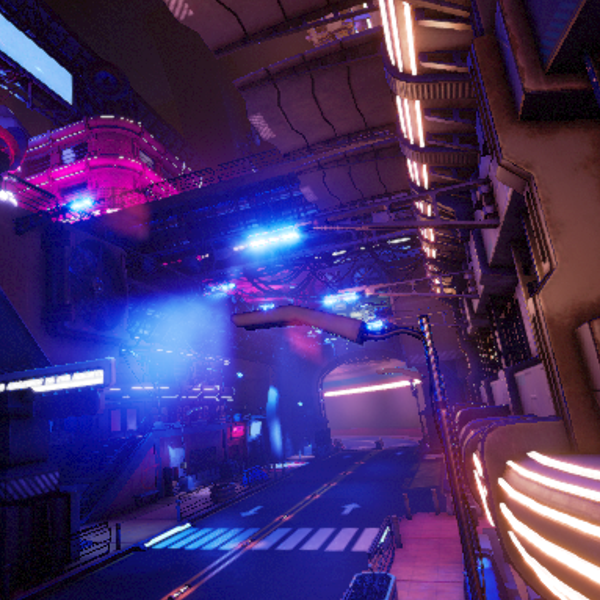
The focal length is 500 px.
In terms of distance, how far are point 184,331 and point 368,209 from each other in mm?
27572

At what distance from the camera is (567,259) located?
3.57 meters

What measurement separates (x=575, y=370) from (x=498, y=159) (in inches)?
61.0

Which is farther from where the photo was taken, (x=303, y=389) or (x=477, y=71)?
(x=303, y=389)

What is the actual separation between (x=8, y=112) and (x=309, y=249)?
147 ft

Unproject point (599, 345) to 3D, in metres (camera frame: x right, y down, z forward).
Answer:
(1.63, 0.24, 3.10)

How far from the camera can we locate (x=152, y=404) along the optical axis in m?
47.4

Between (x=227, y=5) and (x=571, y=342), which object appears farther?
(x=227, y=5)

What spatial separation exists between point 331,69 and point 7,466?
18.2m

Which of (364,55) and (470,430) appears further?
(364,55)

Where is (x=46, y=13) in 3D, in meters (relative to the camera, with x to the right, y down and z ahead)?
(-25.89, -29.23, 46.64)

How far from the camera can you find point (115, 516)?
97.0 feet

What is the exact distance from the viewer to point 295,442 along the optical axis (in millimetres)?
63583

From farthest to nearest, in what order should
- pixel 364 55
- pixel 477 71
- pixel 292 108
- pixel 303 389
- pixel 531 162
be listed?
pixel 303 389, pixel 292 108, pixel 364 55, pixel 477 71, pixel 531 162

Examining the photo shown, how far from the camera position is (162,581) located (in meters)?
17.4

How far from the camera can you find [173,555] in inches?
818

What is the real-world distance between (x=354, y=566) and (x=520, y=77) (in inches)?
712

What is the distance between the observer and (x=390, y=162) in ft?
54.9

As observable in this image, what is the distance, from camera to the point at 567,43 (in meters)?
3.15

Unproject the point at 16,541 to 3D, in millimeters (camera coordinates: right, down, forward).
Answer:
(-10286, 8692, 17072)

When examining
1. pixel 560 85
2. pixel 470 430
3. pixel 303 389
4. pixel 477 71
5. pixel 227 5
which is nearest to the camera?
pixel 560 85

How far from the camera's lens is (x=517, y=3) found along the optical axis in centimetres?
357

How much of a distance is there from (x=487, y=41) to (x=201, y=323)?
30.4 metres
